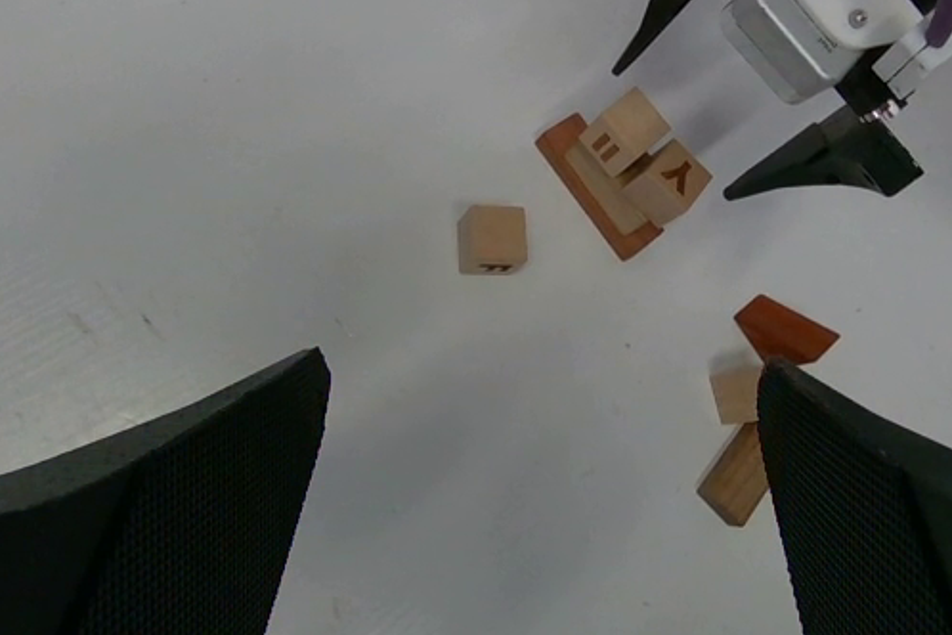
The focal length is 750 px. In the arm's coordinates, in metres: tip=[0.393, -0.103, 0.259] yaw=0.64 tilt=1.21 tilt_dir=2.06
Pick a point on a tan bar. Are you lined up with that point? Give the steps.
Tan bar: at (733, 475)
Where the gripper would land if lowered straight down: (374, 451)
Error right in the image ≈ 0.202 m
Error up in the image ≈ -0.006 m
Image right, in the arm's axes = (cos(yaw), sin(yaw)) = (cos(0.64), sin(0.64)) = (0.802, 0.597)
Image up, in the arm's axes = (-sin(yaw), cos(yaw)) = (-0.597, 0.802)
Move = error right * image right + error up * image up = 0.202 * (0.802, 0.597) + (-0.006) * (-0.597, 0.802) = (0.166, 0.116) m
New position = tip + move = (0.393, -0.103) + (0.166, 0.116) = (0.559, 0.013) m
Length of the move = sqrt(0.166^2 + 0.116^2) = 0.203 m
Lined up (within 0.02 m)? 0.203 >= 0.02, so no
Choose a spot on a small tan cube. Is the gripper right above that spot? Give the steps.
Small tan cube: at (736, 394)
Where the gripper would land if lowered straight down: (374, 451)
Error right in the image ≈ 0.201 m
Error up in the image ≈ 0.040 m
Image right, in the arm's axes = (cos(yaw), sin(yaw)) = (cos(0.64), sin(0.64)) = (0.802, 0.597)
Image up, in the arm's axes = (-sin(yaw), cos(yaw)) = (-0.597, 0.802)
Move = error right * image right + error up * image up = 0.201 * (0.802, 0.597) + 0.040 * (-0.597, 0.802) = (0.137, 0.152) m
New position = tip + move = (0.393, -0.103) + (0.137, 0.152) = (0.530, 0.049) m
Length of the move = sqrt(0.137^2 + 0.152^2) = 0.205 m
Lined up (within 0.02 m)? 0.205 >= 0.02, so no
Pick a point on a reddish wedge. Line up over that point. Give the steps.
Reddish wedge: at (784, 329)
Where the gripper would land if lowered straight down: (374, 451)
Error right in the image ≈ 0.239 m
Error up in the image ≈ 0.081 m
Image right, in the arm's axes = (cos(yaw), sin(yaw)) = (cos(0.64), sin(0.64)) = (0.802, 0.597)
Image up, in the arm's axes = (-sin(yaw), cos(yaw)) = (-0.597, 0.802)
Move = error right * image right + error up * image up = 0.239 * (0.802, 0.597) + 0.081 * (-0.597, 0.802) = (0.143, 0.208) m
New position = tip + move = (0.393, -0.103) + (0.143, 0.208) = (0.536, 0.105) m
Length of the move = sqrt(0.143^2 + 0.208^2) = 0.252 m
Lined up to begin with (within 0.02 m)? 0.252 >= 0.02, so no
